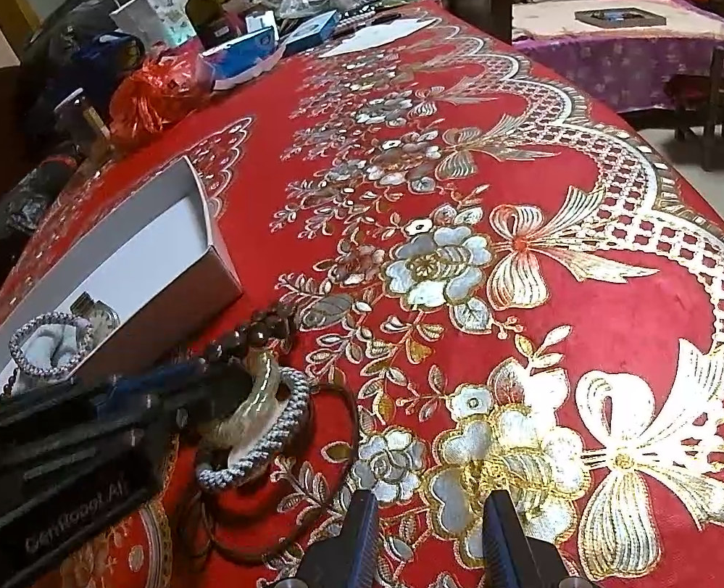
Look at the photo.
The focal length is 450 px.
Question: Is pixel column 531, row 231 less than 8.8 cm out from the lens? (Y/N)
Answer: N.

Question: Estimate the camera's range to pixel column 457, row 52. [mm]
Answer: 429 mm.

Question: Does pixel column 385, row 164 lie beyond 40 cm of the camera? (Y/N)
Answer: N.

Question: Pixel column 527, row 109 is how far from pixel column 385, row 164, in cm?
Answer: 10.8 cm.

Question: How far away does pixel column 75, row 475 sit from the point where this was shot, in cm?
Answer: 8.6 cm.

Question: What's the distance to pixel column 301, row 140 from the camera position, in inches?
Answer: 14.7 in.

